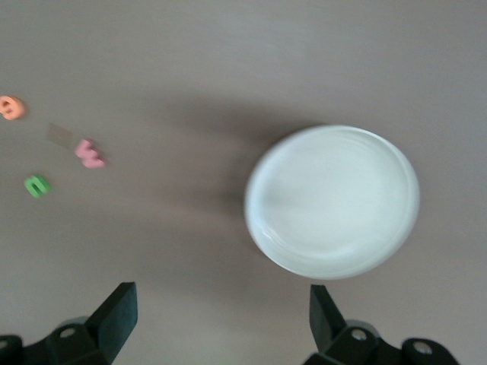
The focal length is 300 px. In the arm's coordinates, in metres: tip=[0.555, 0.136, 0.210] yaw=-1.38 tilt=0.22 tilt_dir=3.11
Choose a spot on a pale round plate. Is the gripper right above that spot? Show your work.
Pale round plate: at (332, 194)
Where the gripper would land: (243, 175)
Offset right in the picture ≈ 0.111 m
Offset up in the picture ≈ -0.022 m
Picture right, in the arm's axes = (cos(yaw), sin(yaw)) = (cos(-1.38), sin(-1.38)) = (0.190, -0.982)
Picture up, in the arm's axes = (-sin(yaw), cos(yaw)) = (0.982, 0.190)
Move = offset right · picture right + offset up · picture up = 0.111 · (0.190, -0.982) + (-0.022) · (0.982, 0.190) = (-0.001, -0.113) m
Goal = tip + move = (0.555, 0.136) + (-0.001, -0.113) = (0.554, 0.023) m
Length of the move = √((-0.001)² + (-0.113)²) = 0.113 m
Lined up (within 0.02 m)? 0.113 ≥ 0.02, so no
